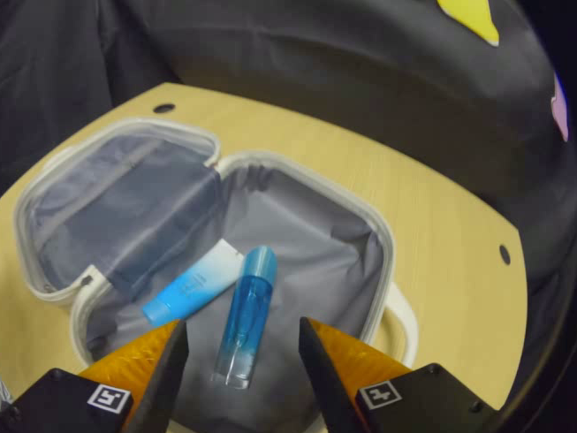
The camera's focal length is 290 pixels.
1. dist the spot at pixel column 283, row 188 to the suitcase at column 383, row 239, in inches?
approximately 4.8 in
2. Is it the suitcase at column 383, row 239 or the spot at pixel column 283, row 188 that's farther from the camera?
the spot at pixel column 283, row 188
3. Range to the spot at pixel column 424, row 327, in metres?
approximately 0.296 m
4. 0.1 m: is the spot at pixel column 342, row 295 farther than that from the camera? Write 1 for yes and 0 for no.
1
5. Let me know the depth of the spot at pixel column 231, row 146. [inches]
approximately 17.4 in
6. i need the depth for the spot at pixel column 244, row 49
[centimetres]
approximately 55.2 cm
